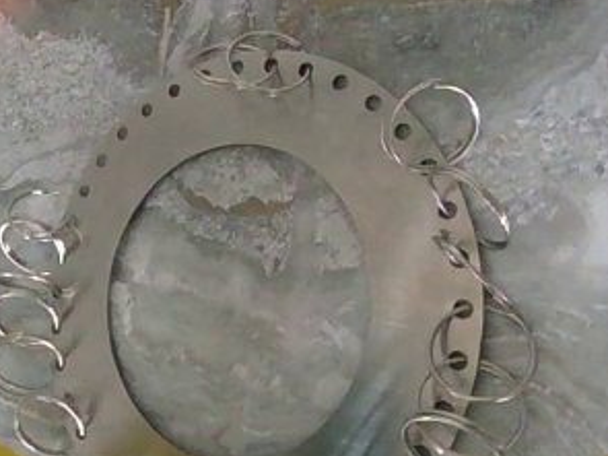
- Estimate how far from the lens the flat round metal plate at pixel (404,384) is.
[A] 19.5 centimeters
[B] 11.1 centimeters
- A
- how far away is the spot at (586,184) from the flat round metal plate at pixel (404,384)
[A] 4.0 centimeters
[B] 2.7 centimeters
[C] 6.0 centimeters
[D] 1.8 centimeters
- C
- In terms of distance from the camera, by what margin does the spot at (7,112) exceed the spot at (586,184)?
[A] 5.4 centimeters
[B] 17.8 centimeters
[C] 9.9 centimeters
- C
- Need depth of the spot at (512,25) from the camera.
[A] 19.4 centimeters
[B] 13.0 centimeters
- A
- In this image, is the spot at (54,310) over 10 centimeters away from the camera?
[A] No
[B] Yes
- B
